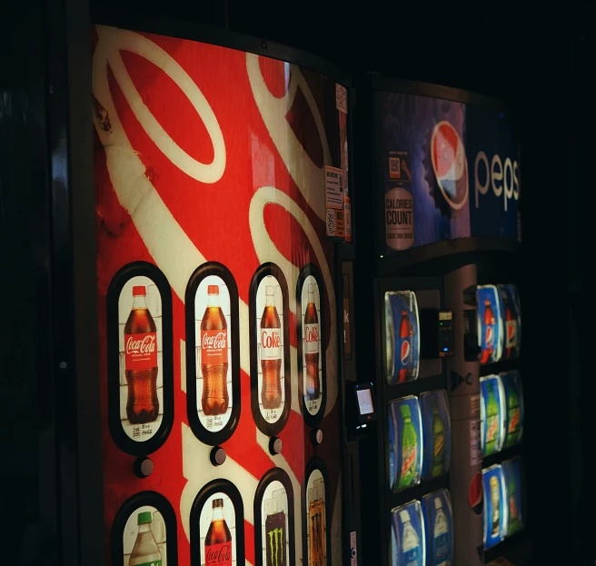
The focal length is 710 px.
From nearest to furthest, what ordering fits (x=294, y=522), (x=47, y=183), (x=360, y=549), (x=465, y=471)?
(x=47, y=183) → (x=294, y=522) → (x=360, y=549) → (x=465, y=471)

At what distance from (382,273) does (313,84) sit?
90 cm

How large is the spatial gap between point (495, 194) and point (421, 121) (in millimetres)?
744

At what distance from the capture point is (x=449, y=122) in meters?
3.31

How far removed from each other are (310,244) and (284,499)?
82cm

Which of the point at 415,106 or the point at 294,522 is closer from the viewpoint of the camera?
the point at 294,522

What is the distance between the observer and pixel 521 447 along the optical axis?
4047mm

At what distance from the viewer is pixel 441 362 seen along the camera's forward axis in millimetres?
3256

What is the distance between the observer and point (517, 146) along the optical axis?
3924 millimetres

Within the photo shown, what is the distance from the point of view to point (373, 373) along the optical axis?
2939 millimetres

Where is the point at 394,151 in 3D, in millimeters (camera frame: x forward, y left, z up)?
(3045, -414, 564)

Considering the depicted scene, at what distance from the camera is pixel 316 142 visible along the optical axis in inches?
94.9

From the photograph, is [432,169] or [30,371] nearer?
[30,371]

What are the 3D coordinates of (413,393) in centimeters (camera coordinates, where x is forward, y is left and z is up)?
(312, -51, -49)

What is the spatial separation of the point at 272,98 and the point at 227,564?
140cm

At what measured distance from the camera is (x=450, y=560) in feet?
10.7

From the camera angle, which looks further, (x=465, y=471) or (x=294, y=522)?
(x=465, y=471)

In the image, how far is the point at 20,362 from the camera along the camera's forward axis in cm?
150

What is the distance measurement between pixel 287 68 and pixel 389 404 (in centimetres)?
145

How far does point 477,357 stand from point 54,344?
2348 mm

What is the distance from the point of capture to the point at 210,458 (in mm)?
2004

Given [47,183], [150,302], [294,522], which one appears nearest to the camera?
[47,183]

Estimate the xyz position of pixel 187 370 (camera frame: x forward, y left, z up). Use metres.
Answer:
(1.98, 0.31, -0.24)
